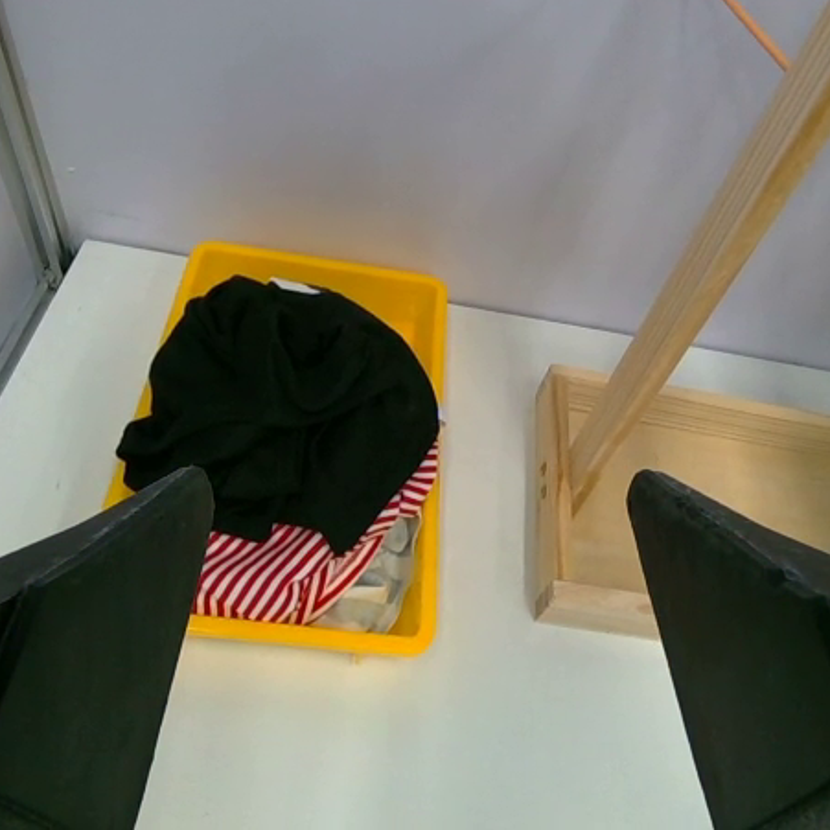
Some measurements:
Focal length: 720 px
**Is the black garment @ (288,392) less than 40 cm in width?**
yes

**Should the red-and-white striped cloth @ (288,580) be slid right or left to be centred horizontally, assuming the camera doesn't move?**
right

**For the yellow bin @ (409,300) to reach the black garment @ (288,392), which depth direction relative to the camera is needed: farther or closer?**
closer

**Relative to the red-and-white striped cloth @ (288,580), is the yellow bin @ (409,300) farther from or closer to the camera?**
farther

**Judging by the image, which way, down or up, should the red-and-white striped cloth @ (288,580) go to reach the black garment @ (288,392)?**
up

